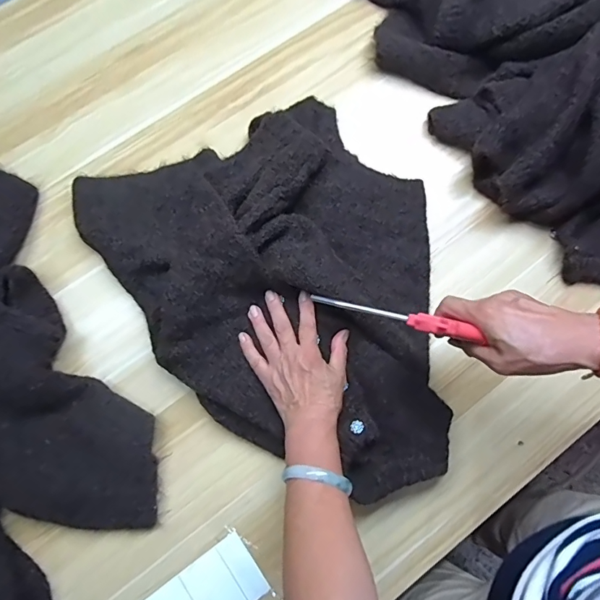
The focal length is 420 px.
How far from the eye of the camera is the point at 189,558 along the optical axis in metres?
0.485

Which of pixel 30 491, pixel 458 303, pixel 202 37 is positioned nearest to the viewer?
pixel 458 303

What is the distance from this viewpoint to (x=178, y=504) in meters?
0.497

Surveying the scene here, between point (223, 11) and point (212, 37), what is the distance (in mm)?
49

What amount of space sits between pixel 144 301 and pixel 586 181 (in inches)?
22.33

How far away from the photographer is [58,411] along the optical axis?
1.595 feet

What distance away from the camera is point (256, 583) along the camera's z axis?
480mm

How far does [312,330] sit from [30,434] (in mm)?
341

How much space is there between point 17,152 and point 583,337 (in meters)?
0.704

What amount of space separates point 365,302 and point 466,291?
16.0 centimetres

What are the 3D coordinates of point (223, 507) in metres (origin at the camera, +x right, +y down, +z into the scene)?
(-0.091, 0.248, 0.501)

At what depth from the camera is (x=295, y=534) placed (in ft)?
1.177

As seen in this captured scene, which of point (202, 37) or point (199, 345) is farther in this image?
point (202, 37)

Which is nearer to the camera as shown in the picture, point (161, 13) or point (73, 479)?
point (73, 479)

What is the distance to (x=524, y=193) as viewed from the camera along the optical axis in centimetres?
53.5

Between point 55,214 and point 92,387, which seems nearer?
point 92,387

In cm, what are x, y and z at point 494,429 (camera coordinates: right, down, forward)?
(24.6, 16.3, 52.9)

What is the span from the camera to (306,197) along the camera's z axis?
0.545 metres

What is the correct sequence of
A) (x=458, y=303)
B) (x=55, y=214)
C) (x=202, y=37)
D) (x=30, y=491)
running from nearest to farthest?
(x=458, y=303)
(x=30, y=491)
(x=55, y=214)
(x=202, y=37)

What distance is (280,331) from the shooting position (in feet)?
1.612

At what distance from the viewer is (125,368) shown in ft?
1.733

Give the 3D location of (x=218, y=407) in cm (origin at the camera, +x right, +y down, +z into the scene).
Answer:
(-9.6, 12.7, 49.5)

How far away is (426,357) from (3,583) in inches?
20.41
